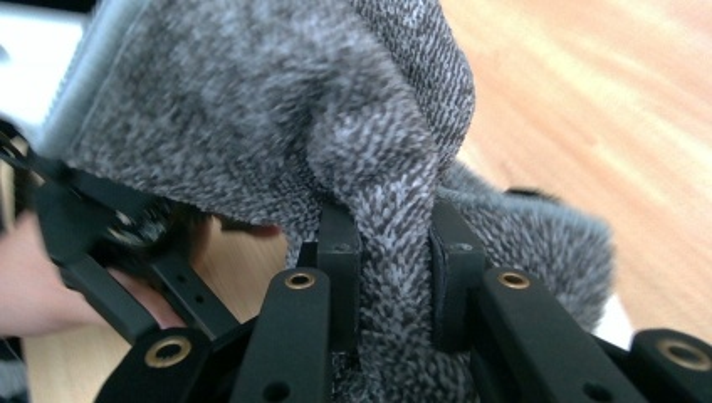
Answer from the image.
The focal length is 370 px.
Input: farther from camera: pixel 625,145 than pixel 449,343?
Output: Yes.
